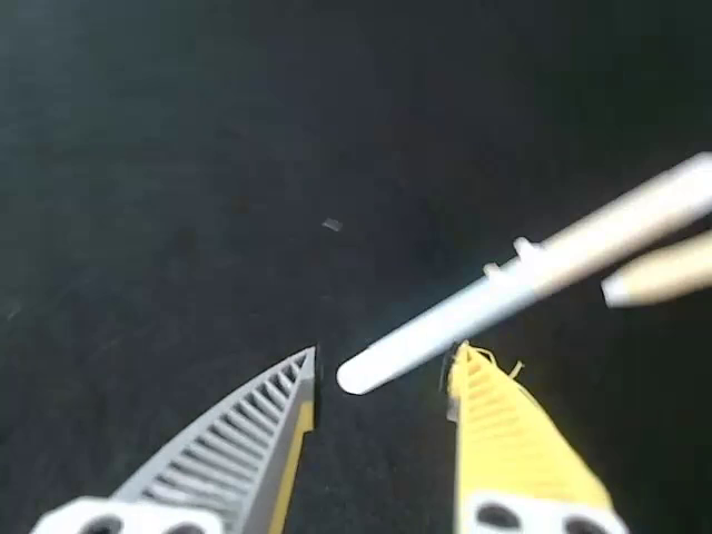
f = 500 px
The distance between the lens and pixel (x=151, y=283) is 8.0 in.
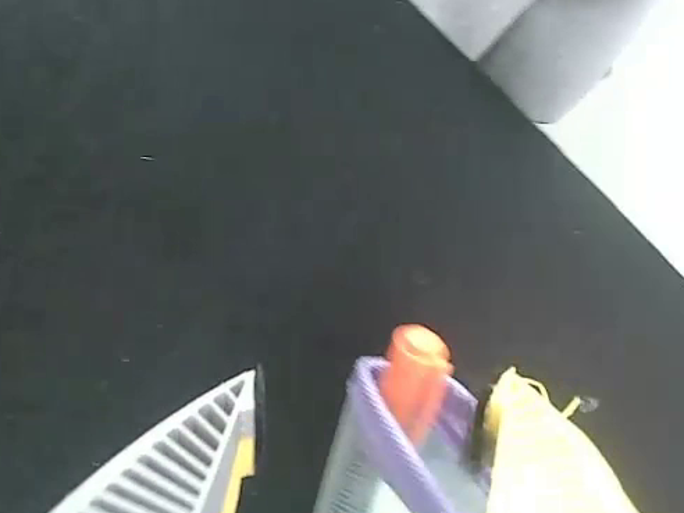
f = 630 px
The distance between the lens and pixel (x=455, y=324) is 18.3 in.
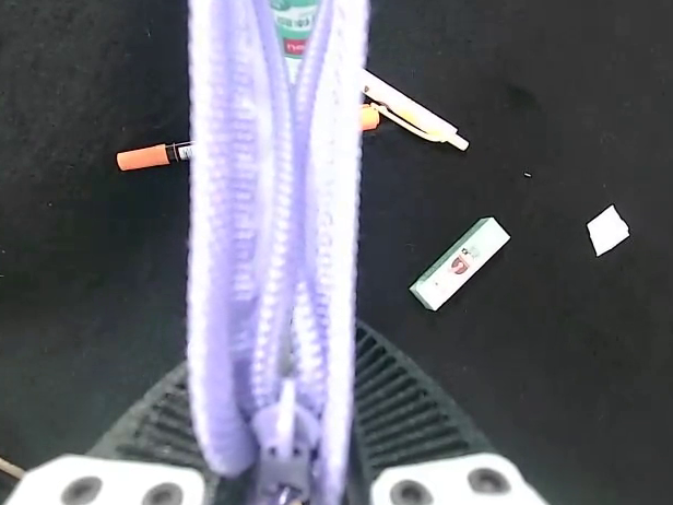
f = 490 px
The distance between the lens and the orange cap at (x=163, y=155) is 10.6 in.
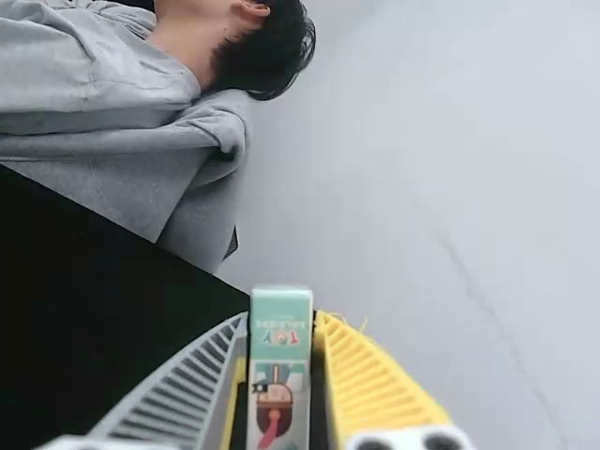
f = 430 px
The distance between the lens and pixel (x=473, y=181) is 35.5 in.
